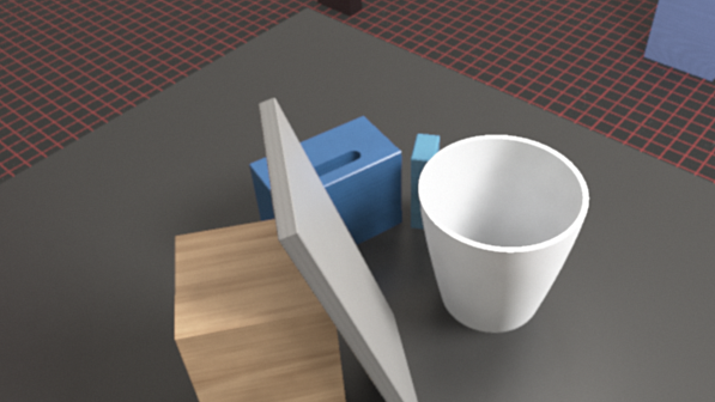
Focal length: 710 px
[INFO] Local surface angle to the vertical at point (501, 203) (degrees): 10°
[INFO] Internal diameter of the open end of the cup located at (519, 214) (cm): 8.9 centimetres
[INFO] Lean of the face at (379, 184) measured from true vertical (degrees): 0°
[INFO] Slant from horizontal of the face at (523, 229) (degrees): 79°
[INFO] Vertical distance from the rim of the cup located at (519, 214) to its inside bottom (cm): 8.6 centimetres
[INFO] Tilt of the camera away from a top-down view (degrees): 45°
